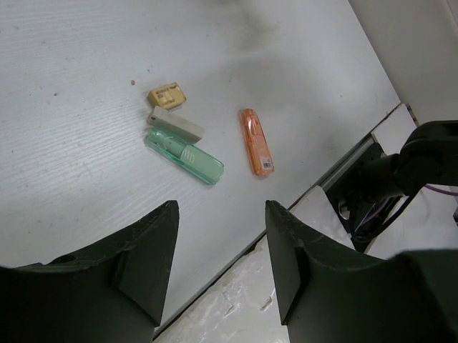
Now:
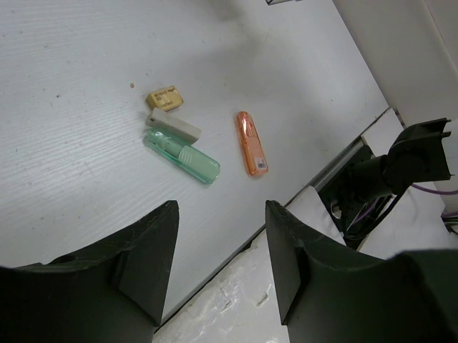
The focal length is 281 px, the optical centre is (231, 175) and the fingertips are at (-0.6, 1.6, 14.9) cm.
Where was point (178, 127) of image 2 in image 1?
[180, 126]
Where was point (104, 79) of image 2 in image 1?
[103, 76]
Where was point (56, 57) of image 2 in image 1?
[53, 54]
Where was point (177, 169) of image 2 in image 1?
[179, 170]
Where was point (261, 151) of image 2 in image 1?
[267, 150]
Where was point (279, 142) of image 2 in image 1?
[286, 140]
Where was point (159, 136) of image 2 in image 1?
[161, 136]
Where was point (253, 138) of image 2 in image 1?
[259, 136]
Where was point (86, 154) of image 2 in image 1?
[85, 155]
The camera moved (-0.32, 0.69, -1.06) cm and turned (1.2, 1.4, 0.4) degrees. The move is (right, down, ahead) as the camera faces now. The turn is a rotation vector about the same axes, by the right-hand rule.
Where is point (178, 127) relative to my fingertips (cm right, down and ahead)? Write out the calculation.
Match in image 1: (180, 126)
Lens distortion: small
Without the rotation = (180, 126) rotated by (-1.2, -1.4, -0.4) degrees = (173, 132)
Disparity in x = 173 - 178 = -5 px, too small to triangulate
Depth by eye ~ 28.4 cm
Right of the camera = (x - centre x) * depth / focal length = (178 - 231) * 28.4 / 281 = -5.4 cm
Down from the camera = (y - centre y) * depth / focal length = (127 - 175) * 28.4 / 281 = -4.9 cm
From the fingertips = (right, down, depth) - fingertips = (-5.4, -4.9, 28.4) - (-0.6, 1.6, 14.9) = (-4.8, -6.5, 13.5) cm
Is that point where the fingertips would close? no
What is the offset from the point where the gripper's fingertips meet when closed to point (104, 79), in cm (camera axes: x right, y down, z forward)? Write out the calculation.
Match in image 1: (103, 76)
Lens distortion: small
Without the rotation = (103, 76) rotated by (-1.2, -1.4, -0.4) degrees = (95, 82)
Disparity in x = 95 - 104 = -9 px, too small to triangulate
Depth by eye ~ 27.3 cm
Right of the camera ~ -12.5 cm
Down from the camera ~ -9.4 cm
From the fingertips = (right, down, depth) - fingertips = (-12.5, -9.4, 27.3) - (-0.6, 1.6, 14.9) = (-11.9, -11.0, 12.4) cm
Is that point where the fingertips would close? no
